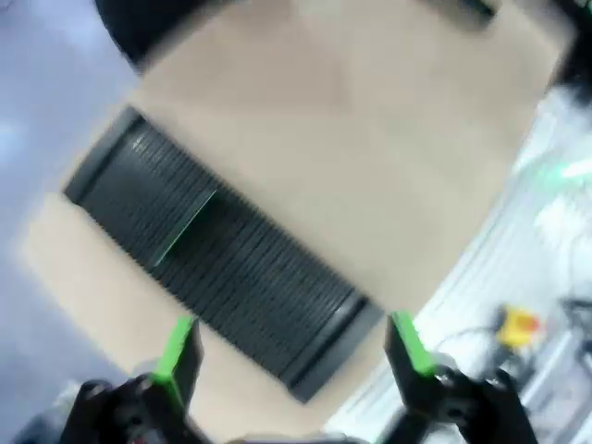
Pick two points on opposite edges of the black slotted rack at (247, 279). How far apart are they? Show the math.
Real size ≈ 16.6 cm
Opposite edges: (181, 301), (255, 210)
Size in pixels = √((255 − 181)² + (301 − 210)²) = 117 px
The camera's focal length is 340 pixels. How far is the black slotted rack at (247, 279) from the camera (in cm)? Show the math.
Depth = focal length × real size / size in pixels = 340 × 16.6 / 117 = 48.2 cm
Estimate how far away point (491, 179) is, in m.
0.51
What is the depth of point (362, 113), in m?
0.50
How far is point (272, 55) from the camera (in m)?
0.50
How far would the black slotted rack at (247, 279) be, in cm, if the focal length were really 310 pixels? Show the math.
Depth = focal length × real size / size in pixels = 310 × 16.6 / 117 = 44.0 cm
